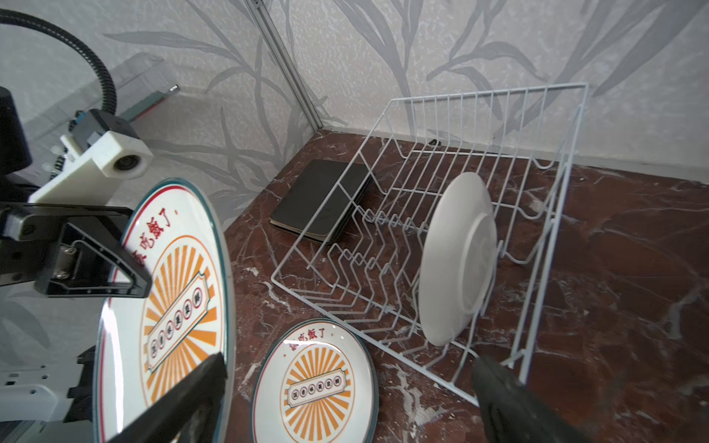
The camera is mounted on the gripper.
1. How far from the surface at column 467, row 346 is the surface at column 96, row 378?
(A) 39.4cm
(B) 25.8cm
A
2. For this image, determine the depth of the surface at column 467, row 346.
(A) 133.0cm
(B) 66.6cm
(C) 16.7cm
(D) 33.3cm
D
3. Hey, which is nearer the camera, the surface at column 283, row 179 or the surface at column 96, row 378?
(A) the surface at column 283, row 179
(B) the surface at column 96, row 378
B
